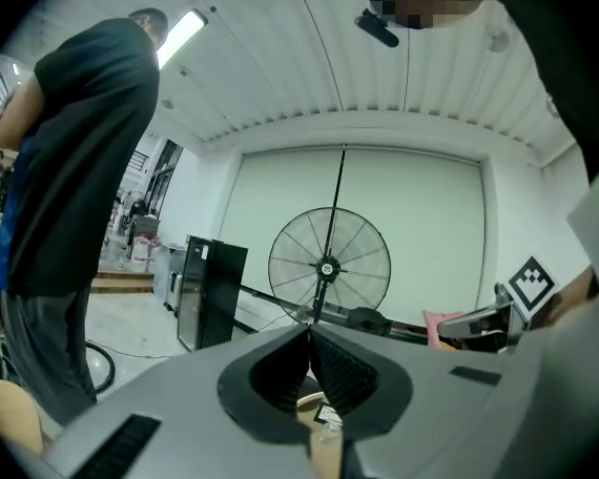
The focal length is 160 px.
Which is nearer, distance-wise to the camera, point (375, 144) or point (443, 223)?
point (443, 223)

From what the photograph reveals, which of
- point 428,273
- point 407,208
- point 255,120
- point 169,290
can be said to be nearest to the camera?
point 428,273

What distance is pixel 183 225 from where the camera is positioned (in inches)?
110.94

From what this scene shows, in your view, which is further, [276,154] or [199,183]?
[199,183]

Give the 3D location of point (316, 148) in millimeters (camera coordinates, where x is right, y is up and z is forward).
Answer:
(240, 1320, 2111)

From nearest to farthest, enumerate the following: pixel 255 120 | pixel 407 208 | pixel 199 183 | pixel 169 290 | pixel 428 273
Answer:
1. pixel 428 273
2. pixel 407 208
3. pixel 169 290
4. pixel 255 120
5. pixel 199 183

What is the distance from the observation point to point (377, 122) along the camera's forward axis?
1536mm

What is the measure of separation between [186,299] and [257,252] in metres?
1.136

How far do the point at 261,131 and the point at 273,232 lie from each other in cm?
168.4

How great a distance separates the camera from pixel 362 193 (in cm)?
177.0

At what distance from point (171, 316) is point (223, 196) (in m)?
1.997

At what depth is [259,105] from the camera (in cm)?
187.7

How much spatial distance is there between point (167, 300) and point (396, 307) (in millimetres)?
2879

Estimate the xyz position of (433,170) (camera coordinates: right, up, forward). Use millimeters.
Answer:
(1586, 841, 1454)

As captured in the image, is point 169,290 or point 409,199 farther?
point 169,290

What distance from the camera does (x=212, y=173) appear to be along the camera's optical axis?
107.26 inches

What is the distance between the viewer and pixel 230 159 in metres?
2.591

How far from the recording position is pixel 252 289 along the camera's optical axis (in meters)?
2.219

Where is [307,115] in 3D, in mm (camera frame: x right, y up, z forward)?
(95, 1779, 1931)

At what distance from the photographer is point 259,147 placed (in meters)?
2.479

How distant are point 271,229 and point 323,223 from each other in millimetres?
1277

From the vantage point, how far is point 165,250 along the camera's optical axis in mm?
1976

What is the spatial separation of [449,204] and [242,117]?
10.337 ft
